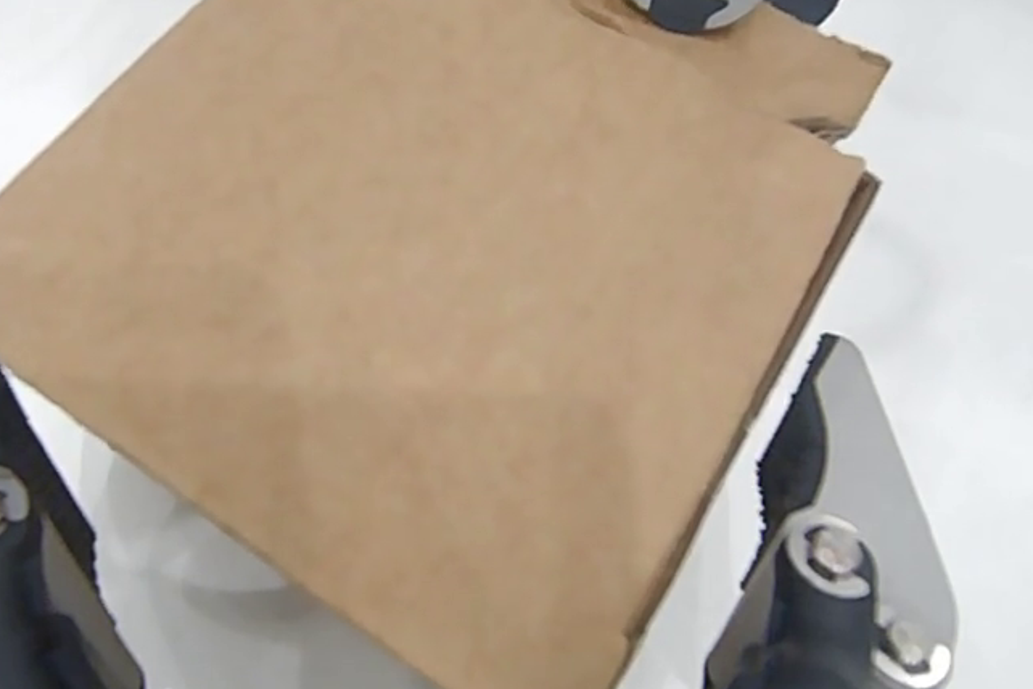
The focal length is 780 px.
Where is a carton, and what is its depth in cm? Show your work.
Location: (388, 280)
Edges: (178, 22), (745, 433)
Apparent size = sqrt((745 - 178)^2 + (433 - 22)^2) = 700 px
True size: about 8.6 cm
Distance = focal length * true size / apparent size = 780 * 8.6 / 700 = 9.6 cm
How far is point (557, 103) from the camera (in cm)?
10.1
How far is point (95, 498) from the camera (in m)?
0.150
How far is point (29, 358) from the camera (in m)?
0.084
